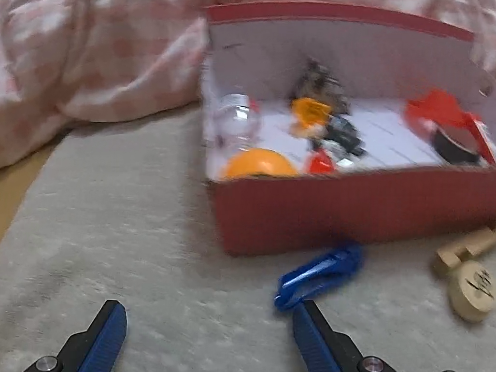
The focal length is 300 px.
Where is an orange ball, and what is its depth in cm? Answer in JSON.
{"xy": [258, 163], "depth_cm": 12.8}
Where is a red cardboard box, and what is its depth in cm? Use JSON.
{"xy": [385, 211], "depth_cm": 11.7}
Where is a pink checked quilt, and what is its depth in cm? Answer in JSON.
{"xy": [85, 38], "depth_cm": 20.9}
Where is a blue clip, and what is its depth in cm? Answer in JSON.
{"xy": [318, 275], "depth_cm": 12.3}
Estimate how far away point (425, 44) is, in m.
0.177
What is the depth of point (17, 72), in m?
0.209
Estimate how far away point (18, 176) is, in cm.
24.4
